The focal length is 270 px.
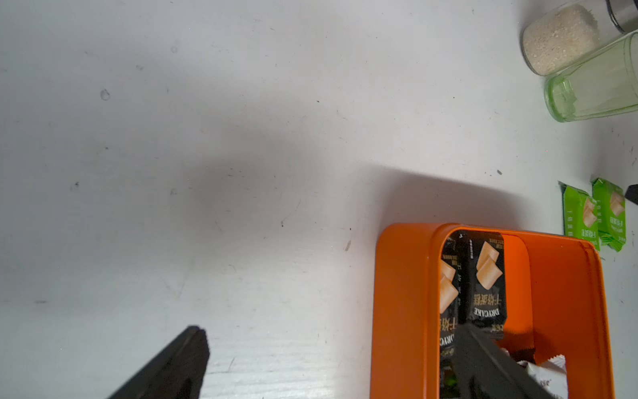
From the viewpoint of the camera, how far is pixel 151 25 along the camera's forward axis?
162 millimetres

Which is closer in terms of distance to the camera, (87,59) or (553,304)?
(87,59)

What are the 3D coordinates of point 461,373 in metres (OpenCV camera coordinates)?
(0.048, 0.055, 0.091)

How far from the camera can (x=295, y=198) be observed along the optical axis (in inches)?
7.29

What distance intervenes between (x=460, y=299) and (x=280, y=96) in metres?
0.189

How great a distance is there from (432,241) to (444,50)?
19.5 cm

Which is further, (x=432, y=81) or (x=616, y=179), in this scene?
(x=616, y=179)

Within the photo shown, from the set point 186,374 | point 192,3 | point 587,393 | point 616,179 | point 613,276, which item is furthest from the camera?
point 616,179

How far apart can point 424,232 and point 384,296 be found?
5.3 cm

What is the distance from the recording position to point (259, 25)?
186 millimetres

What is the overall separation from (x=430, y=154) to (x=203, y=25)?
0.645ft

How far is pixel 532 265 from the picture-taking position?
0.867 feet

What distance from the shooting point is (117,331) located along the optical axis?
0.146 meters

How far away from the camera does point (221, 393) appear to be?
16.1 centimetres

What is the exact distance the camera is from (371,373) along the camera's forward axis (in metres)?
0.196

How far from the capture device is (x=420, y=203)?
225 millimetres

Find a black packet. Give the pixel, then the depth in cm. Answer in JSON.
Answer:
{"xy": [487, 281], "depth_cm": 20.3}

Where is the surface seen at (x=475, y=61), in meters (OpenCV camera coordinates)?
(0.165, -0.137, 0.268)
